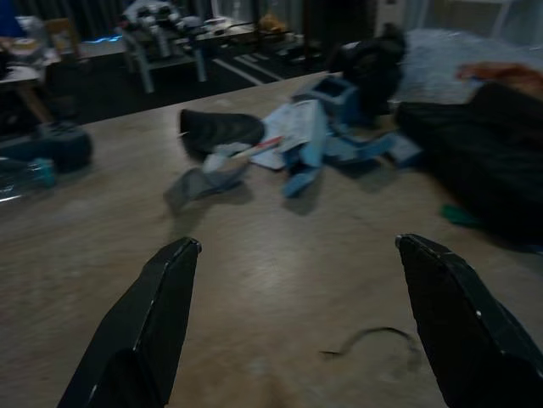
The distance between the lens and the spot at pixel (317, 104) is 16.2 in.
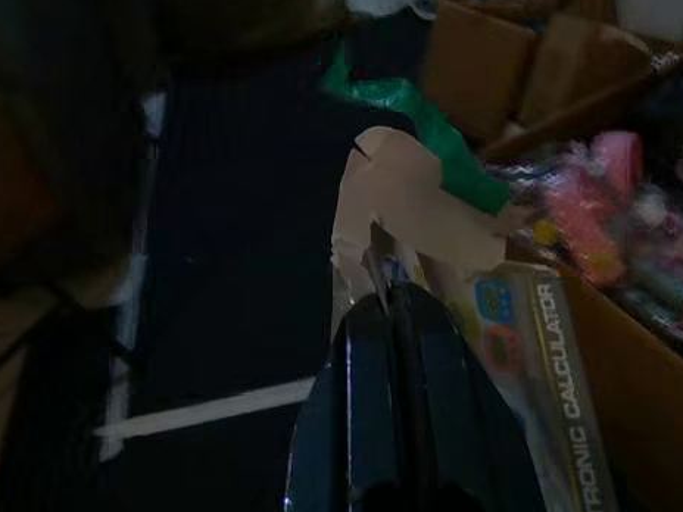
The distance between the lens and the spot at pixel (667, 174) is 27.0 in.
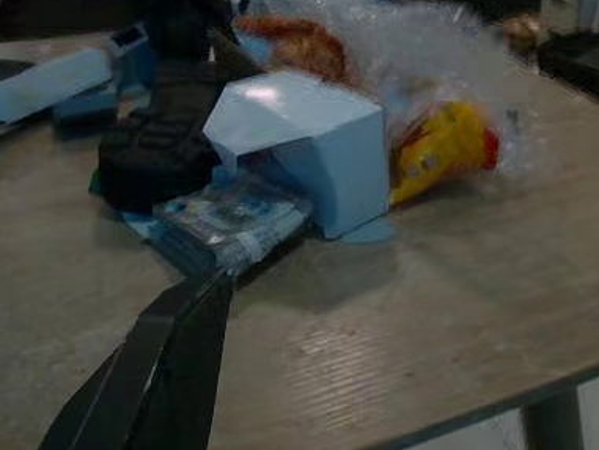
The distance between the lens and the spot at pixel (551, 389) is 9.8 in.
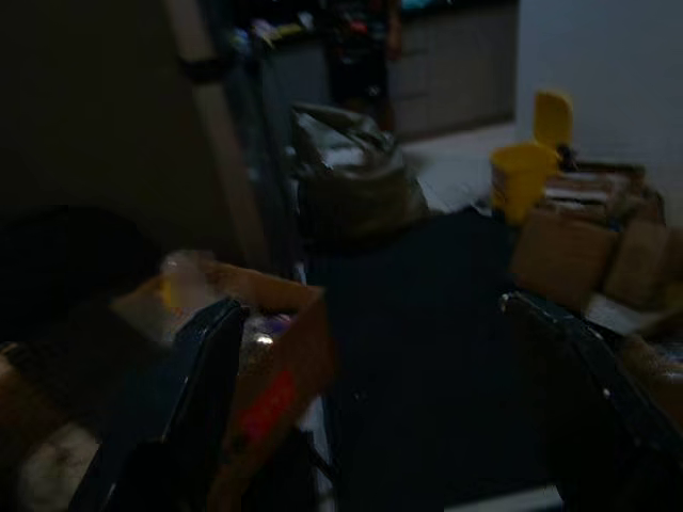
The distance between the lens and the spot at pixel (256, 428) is 22.5 in.
